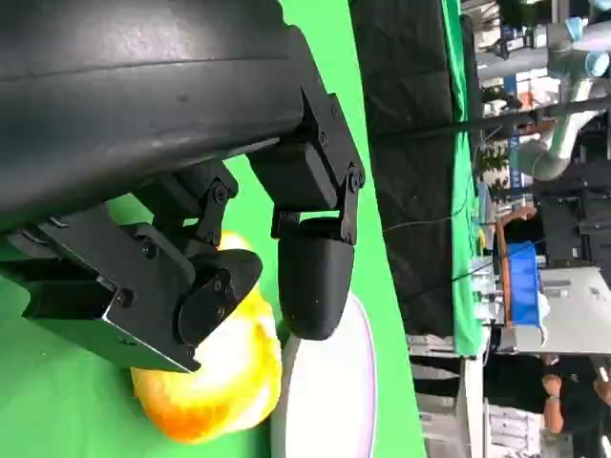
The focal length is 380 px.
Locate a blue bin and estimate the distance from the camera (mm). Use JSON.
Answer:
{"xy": [525, 281], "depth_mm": 1078}

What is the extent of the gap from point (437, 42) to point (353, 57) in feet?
1.277

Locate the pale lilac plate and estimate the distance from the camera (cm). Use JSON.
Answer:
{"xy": [334, 402], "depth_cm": 36.2}

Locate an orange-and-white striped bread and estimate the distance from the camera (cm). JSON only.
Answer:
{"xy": [224, 383], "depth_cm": 16.3}

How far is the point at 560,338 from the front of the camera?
1324mm

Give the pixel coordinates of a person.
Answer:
(573, 402)

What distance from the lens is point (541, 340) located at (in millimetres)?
1167

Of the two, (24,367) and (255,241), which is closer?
(24,367)

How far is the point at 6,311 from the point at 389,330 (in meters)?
0.505

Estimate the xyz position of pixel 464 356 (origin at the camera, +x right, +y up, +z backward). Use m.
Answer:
(0.458, -0.377, -1.115)

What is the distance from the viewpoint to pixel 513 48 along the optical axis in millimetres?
1375

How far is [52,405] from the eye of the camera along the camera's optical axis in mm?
142

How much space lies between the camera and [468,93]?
1.010m

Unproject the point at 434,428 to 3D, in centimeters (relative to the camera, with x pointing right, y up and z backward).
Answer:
(45.3, -72.8, -136.1)

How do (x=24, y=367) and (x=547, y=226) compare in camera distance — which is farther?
(x=547, y=226)

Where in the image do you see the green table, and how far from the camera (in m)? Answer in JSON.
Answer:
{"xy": [57, 402], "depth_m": 0.143}

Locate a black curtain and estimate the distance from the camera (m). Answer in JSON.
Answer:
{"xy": [410, 172], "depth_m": 0.963}

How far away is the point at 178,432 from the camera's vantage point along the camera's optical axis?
15.5 centimetres

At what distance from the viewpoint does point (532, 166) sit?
151.9 centimetres

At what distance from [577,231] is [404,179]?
1820mm

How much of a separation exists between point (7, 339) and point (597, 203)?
8.933 feet

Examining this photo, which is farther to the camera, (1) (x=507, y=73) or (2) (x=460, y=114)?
(1) (x=507, y=73)

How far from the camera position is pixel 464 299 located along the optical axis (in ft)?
3.458
